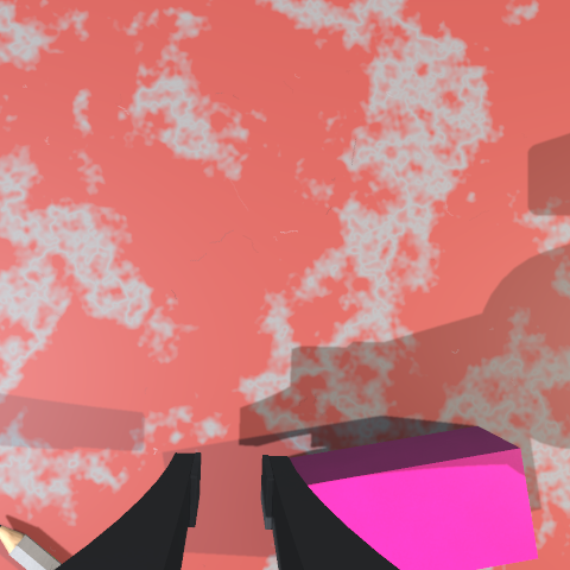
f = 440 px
<question>Looking at the gripper, is the spot at pixel (564, 95) off to its left or its right?</question>
<answer>right</answer>
<question>Is the block at (430, 499) positioned to the left or right of the gripper in this frame?</question>
<answer>right</answer>
<question>Approach-axis distance from fingertips to the spot at pixel (564, 95), please. Measure in cm. Roughly is fine. Digits only.</question>
<answer>3</answer>
<question>The spot at pixel (23, 14) right of the gripper? Answer yes or no.</question>
<answer>no</answer>
